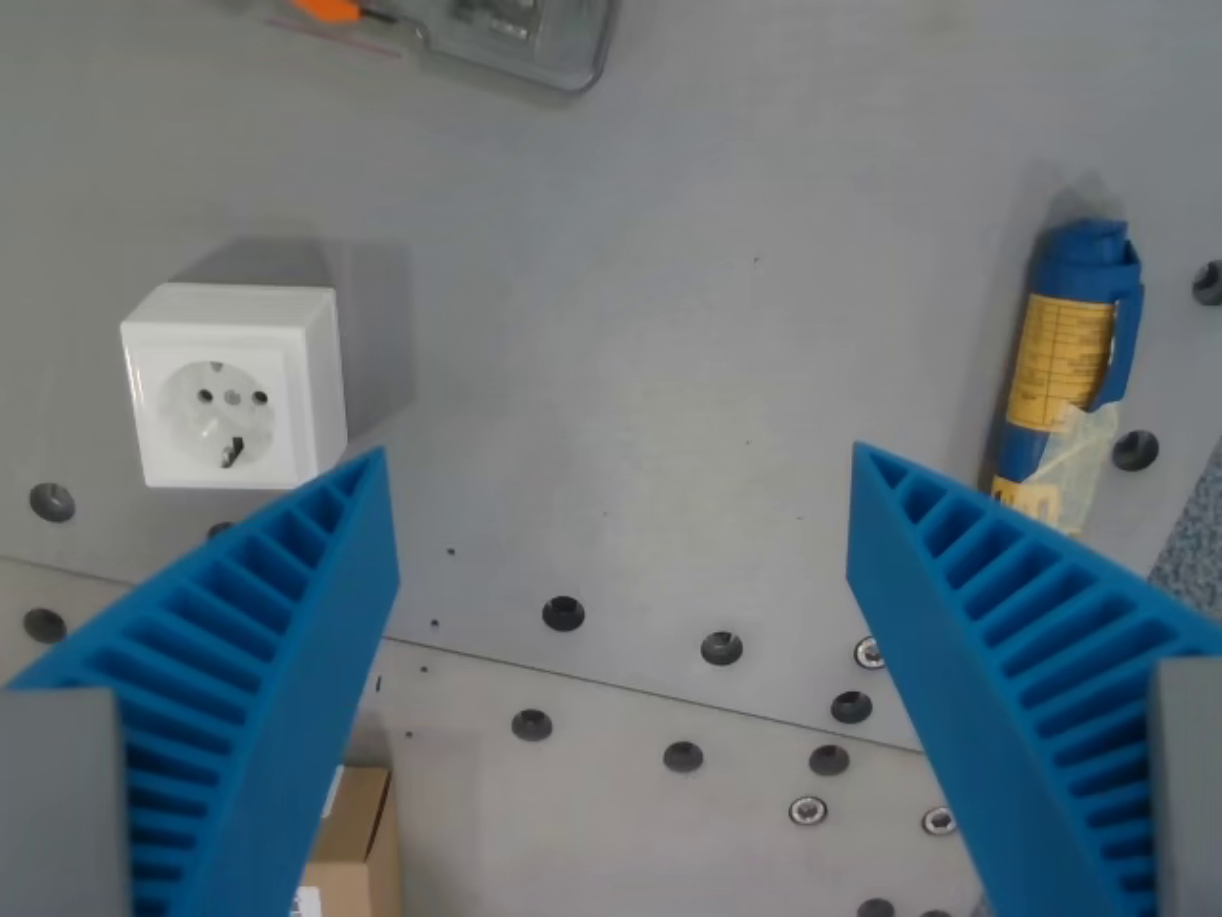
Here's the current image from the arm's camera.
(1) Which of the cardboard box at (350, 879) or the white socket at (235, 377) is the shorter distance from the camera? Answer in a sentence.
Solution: Comparing how far the cardboard box at (350, 879) and the white socket at (235, 377) are from the camera, the nearer is the white socket.
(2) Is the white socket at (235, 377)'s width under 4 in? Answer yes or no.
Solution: Yes
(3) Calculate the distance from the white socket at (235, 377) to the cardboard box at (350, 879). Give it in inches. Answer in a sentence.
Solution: Taking depth into account, the white socket at (235, 377) and the cardboard box at (350, 879) are 8.3 in apart.
